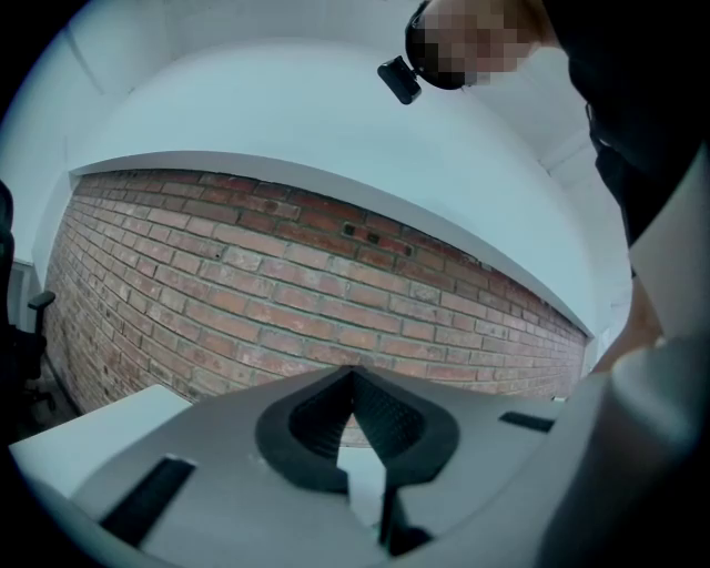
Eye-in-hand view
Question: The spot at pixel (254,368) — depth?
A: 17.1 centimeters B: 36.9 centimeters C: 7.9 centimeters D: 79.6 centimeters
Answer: B: 36.9 centimeters

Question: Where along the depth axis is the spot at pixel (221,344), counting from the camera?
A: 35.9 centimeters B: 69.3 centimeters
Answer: A: 35.9 centimeters

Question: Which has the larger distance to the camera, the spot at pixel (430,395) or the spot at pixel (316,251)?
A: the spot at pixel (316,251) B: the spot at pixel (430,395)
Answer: A: the spot at pixel (316,251)

